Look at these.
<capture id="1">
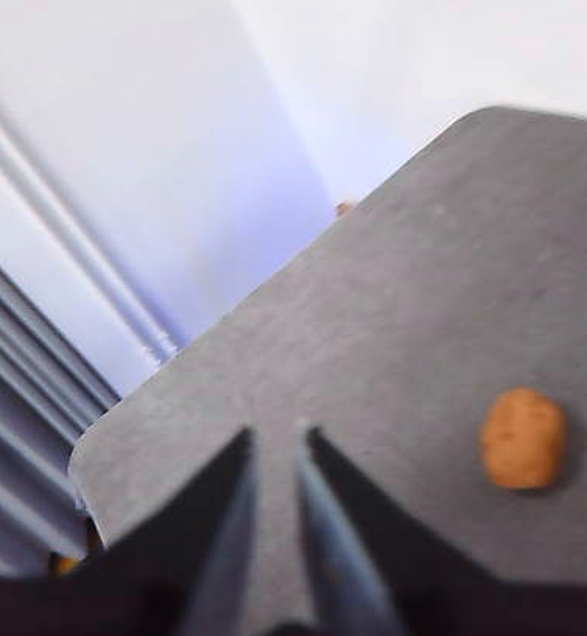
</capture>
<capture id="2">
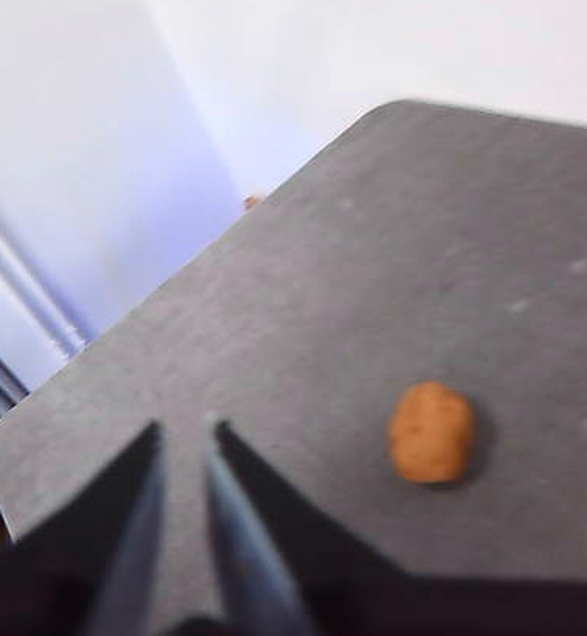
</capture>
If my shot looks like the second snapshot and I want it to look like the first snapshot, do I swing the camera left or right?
Left
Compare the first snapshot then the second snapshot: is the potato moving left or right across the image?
Left
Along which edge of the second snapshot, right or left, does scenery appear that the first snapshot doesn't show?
Right
